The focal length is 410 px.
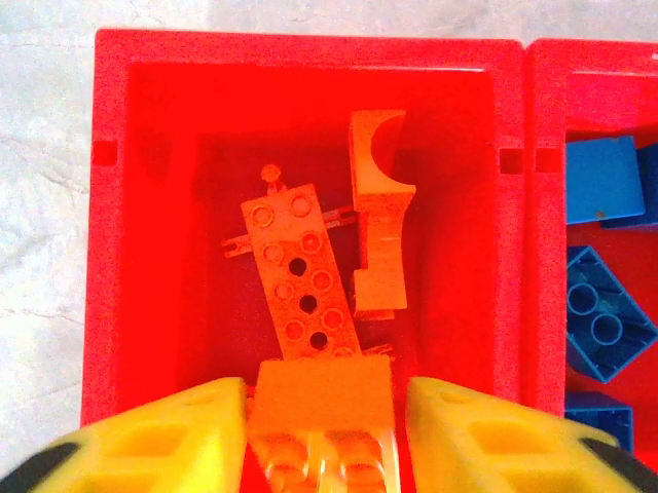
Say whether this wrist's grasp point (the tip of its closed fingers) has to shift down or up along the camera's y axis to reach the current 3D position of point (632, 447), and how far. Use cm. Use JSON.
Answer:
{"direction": "down", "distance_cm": 4.5}

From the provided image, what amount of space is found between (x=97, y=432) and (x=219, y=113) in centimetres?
11.0

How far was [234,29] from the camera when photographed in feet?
0.62

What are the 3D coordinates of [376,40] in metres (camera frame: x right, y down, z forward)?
(0.015, -0.057, 0.111)

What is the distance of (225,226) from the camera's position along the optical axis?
0.600ft

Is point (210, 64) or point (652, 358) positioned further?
point (652, 358)

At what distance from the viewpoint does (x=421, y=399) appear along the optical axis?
85 mm

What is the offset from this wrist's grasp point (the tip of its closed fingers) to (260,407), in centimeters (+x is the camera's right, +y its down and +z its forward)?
(-1.4, -0.1, -0.6)

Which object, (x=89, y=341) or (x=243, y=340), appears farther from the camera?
(x=243, y=340)

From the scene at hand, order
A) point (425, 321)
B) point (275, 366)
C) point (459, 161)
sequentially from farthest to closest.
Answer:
point (425, 321) → point (459, 161) → point (275, 366)

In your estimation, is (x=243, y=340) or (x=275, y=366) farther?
(x=243, y=340)

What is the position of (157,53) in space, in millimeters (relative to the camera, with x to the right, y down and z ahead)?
(-45, -53, 109)

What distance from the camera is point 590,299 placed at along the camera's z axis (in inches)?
6.55

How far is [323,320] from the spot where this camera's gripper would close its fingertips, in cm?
6.7

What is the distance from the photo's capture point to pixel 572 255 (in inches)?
6.53

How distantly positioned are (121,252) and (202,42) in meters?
0.06

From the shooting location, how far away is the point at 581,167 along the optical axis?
0.16 m

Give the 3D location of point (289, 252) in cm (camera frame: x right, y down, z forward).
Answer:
(-1.3, 0.2, 16.2)

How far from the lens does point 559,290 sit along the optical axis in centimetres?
10.8

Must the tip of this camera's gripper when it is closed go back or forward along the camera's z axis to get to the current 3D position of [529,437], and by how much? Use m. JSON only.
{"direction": "back", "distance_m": 0.024}

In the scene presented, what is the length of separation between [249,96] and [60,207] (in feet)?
0.39

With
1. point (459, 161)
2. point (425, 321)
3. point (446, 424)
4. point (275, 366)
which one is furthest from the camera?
point (425, 321)

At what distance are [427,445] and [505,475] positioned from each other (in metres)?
0.03

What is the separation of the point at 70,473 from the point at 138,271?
7.2cm

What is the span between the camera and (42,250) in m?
0.18

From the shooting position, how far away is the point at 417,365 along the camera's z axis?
0.598 ft

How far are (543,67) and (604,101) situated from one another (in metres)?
0.03
